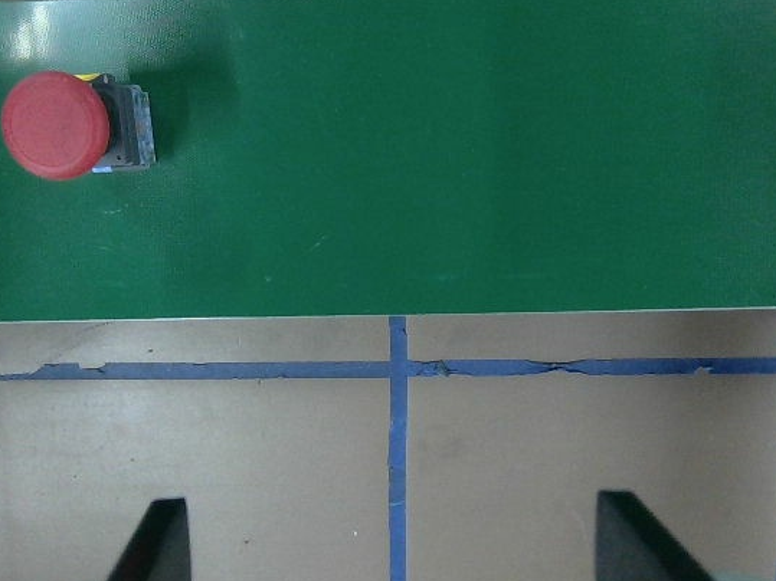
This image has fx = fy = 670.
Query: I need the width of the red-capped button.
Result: It's about 3.8 centimetres across.
